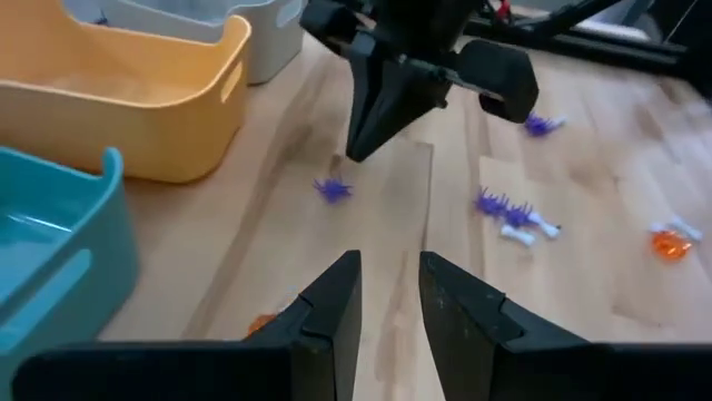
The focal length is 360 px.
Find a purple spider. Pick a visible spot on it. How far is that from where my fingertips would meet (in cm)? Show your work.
Where the fingertips would meet: at (392, 267), depth: about 11.0 cm
Purple spider: at (332, 189), depth: about 28.6 cm
Ahead = object depth - fingertip depth = 28.6 - 11.0 = 17.6 cm
Right of the fingertips: about -3.1 cm
Down from the fingertips: about -3.0 cm
Straight-line distance = sqrt(ahead^2 + right^2 + down^2) = sqrt(17.6^2 + (-3.1)^2 + (-3.0)^2) = 18.1 cm
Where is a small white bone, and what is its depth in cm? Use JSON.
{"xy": [510, 233], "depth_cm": 27.7}
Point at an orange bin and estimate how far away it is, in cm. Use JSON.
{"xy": [137, 93], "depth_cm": 33.0}
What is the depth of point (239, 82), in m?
0.28
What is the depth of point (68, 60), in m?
0.32
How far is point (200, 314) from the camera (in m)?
0.21
